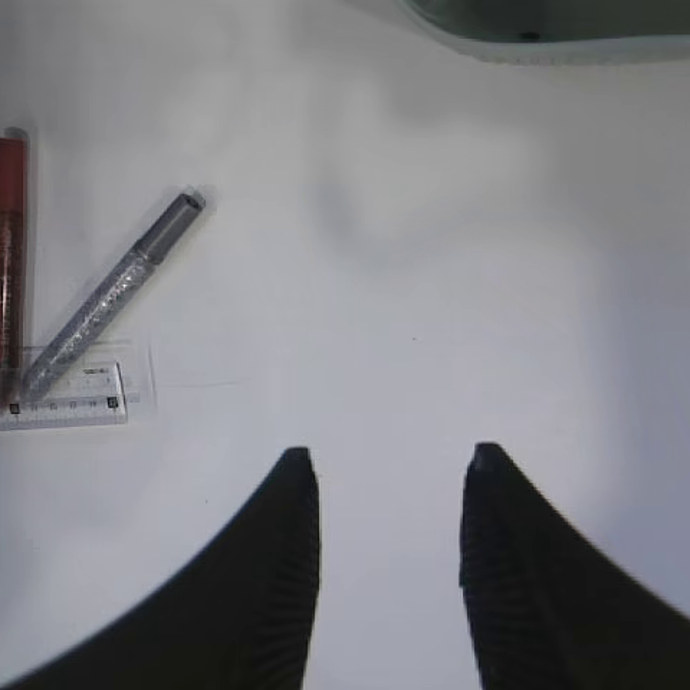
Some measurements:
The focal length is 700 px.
From the end effector fingertips to the red pen seen at (6, 259) it is 276 millimeters.
